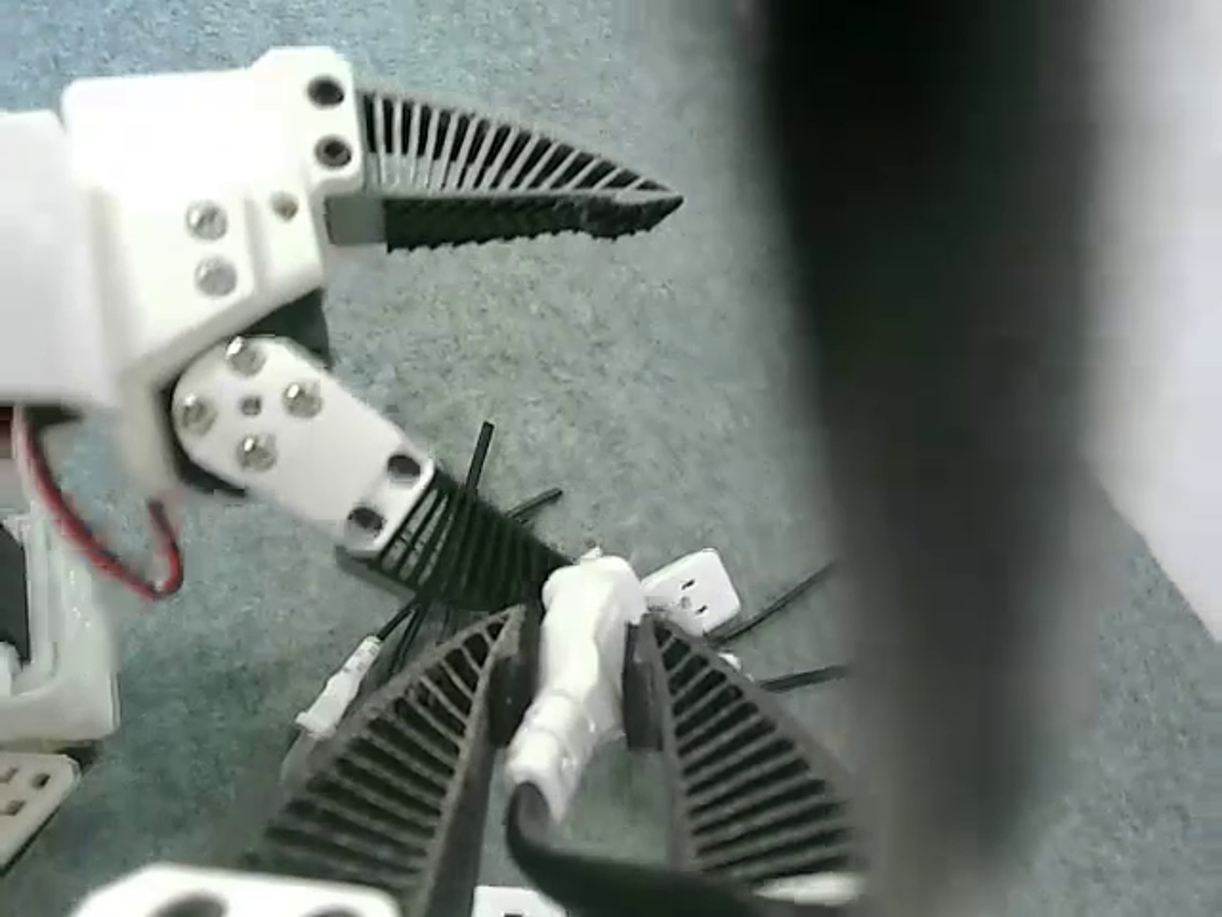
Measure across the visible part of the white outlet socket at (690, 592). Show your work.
Physical size ~ 3.1 cm
Endpoints: (674, 560), (709, 630)
Apparent size = sqrt((709 - 674)**2 + (630 - 560)**2) = 78 px
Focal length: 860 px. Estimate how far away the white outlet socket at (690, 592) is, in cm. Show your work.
Distance from the camera = focal length * physical size / apparent size = 860 * 3.1 / 78 = 34.2 cm
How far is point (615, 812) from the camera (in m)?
0.322
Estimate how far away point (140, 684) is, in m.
0.297
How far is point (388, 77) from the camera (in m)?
0.454
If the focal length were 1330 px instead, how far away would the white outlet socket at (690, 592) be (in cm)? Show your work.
Distance from the camera = focal length * physical size / apparent size = 1330 * 3.1 / 78 = 52.9 cm
